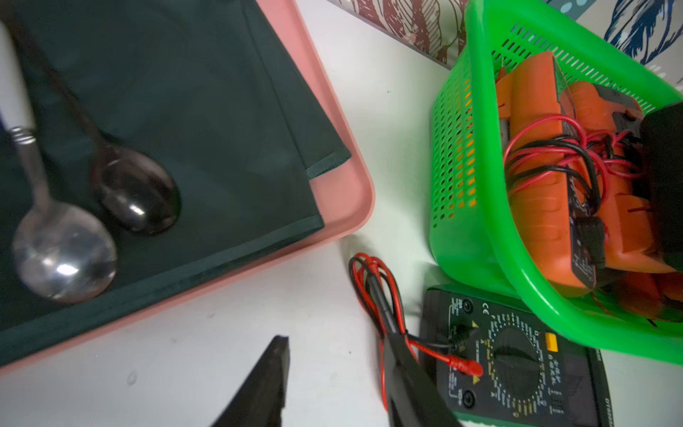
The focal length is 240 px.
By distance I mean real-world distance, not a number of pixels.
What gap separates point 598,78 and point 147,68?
42.0 centimetres

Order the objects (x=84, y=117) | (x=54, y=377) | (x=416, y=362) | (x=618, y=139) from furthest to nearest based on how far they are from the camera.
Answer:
(x=618, y=139) → (x=84, y=117) → (x=54, y=377) → (x=416, y=362)

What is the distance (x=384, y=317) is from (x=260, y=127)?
15.4cm

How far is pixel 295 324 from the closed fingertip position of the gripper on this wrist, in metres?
0.07

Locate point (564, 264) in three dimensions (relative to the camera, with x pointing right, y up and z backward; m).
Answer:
(0.138, -0.032, -0.146)

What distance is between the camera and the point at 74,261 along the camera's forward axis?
12.4 cm

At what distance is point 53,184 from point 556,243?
0.30 metres

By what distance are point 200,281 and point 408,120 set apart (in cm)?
23.4

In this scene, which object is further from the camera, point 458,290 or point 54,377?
point 458,290

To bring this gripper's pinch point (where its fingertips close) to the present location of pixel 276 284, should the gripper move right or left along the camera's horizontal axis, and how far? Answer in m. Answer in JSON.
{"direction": "left", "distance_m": 0.042}

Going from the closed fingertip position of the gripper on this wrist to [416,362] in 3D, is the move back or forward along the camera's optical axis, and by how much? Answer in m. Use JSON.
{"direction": "back", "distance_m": 0.018}

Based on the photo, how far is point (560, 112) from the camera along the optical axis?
0.17 m

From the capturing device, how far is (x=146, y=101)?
16.4cm

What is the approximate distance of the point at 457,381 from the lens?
0.522ft

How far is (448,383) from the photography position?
15.7 cm

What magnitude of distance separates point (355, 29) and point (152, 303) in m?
0.31

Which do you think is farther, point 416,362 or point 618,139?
point 618,139

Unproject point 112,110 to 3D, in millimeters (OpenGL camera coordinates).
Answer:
(-148, 60, -157)

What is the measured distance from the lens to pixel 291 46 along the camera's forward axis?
0.23 metres

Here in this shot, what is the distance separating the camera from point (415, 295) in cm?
19.6

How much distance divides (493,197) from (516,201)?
0.194 ft

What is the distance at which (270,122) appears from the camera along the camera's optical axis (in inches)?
7.26

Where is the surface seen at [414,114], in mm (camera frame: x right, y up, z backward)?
(84, 97, -263)

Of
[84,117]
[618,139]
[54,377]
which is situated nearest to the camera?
[54,377]

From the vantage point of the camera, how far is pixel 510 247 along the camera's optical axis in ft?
0.38

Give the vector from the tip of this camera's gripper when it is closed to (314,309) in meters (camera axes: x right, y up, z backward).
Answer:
(-0.016, -0.016, -0.073)
